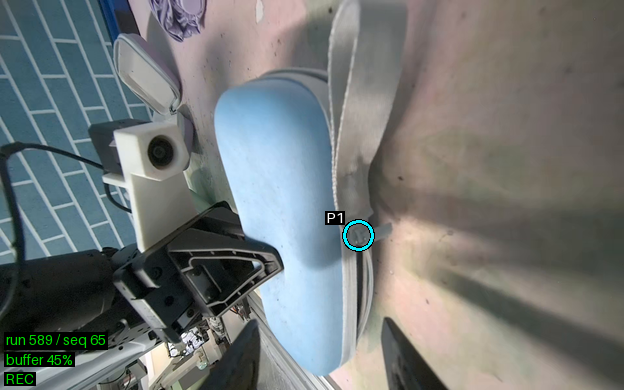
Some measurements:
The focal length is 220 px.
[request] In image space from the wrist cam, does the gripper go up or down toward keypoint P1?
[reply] Looks like up.
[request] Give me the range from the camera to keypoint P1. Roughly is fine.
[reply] About 10 cm from the camera.
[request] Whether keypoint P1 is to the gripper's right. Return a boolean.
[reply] true
